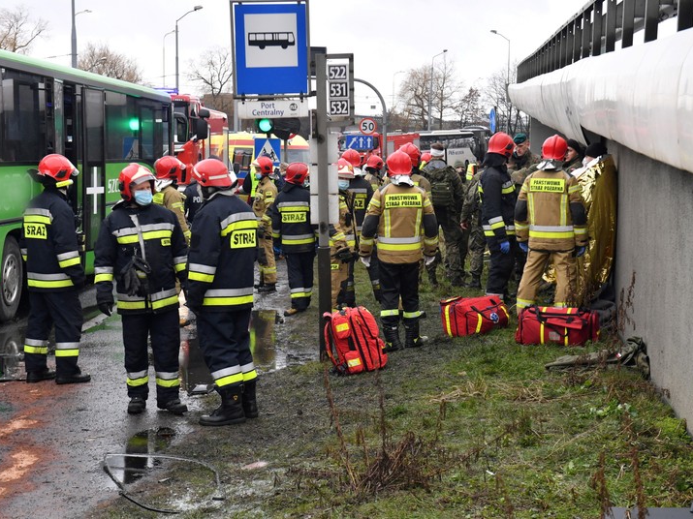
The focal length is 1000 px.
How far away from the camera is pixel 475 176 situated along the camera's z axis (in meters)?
13.8

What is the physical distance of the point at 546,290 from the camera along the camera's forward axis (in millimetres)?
12284

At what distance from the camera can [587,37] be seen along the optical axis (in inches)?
537

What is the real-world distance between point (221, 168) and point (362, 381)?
225cm

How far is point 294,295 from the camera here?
12986 millimetres

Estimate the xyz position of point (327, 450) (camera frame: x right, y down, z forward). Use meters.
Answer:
(-0.12, 1.19, 6.18)

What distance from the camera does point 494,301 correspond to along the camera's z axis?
10.0 m

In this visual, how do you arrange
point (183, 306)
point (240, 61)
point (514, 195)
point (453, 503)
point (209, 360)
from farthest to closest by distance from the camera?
point (183, 306), point (514, 195), point (240, 61), point (209, 360), point (453, 503)

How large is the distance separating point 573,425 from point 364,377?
2.82 m

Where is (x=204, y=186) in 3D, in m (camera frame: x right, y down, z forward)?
(-1.11, -0.57, 7.77)

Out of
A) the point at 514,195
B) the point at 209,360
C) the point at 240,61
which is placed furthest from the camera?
the point at 514,195

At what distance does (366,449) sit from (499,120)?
45.7 metres

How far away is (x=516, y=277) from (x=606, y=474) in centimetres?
828

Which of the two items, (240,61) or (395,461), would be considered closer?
(395,461)

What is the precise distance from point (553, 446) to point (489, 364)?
2.65 m

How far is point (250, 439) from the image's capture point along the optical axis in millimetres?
7181

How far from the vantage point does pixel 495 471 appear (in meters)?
5.48

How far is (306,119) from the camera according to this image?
33.5ft

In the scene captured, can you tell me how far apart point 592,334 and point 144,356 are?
12.7 feet

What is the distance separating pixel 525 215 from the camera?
10.0 meters

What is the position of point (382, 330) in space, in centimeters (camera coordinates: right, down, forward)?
(40, 80, 1119)

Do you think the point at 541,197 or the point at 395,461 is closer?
the point at 395,461

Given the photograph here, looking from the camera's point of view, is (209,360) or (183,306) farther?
(183,306)
